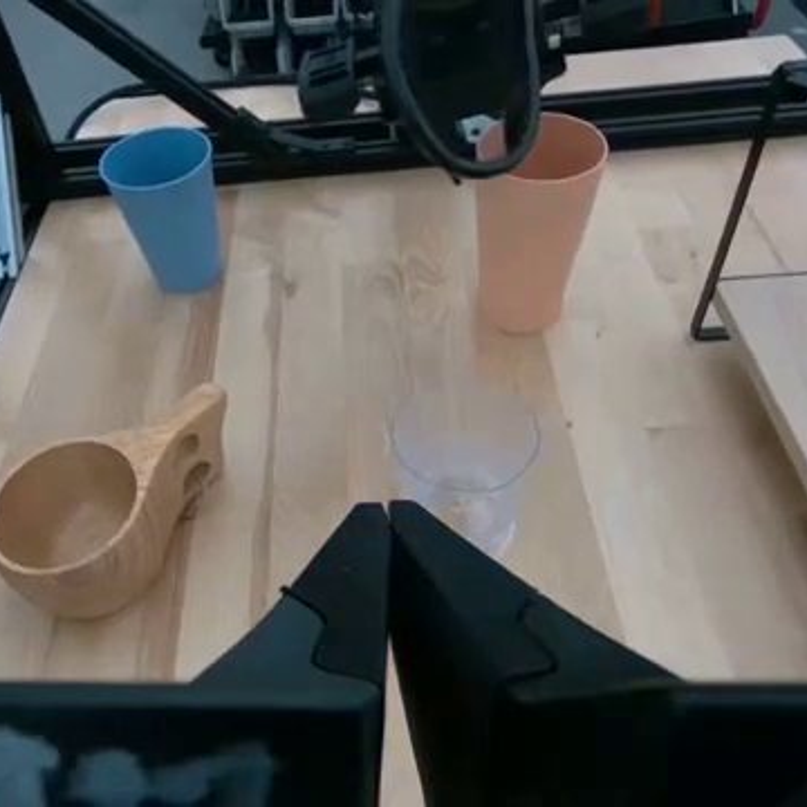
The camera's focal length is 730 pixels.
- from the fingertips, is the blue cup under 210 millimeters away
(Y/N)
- N
